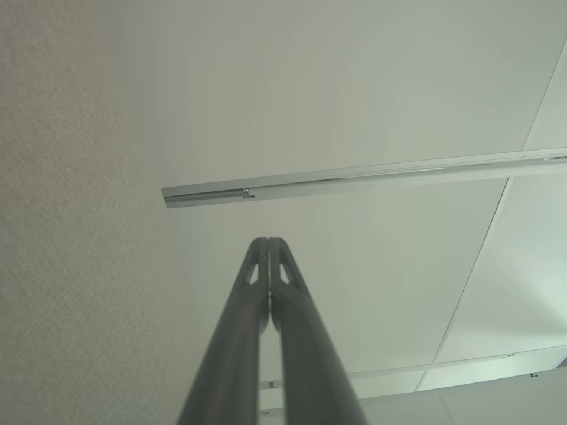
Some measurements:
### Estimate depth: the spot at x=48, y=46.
Somewhere near 19.0 centimetres.

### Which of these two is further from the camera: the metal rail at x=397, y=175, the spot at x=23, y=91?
Looks like the metal rail at x=397, y=175.

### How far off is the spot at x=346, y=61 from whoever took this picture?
Approximately 56.0 centimetres.

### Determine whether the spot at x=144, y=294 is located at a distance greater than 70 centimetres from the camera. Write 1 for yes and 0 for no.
0

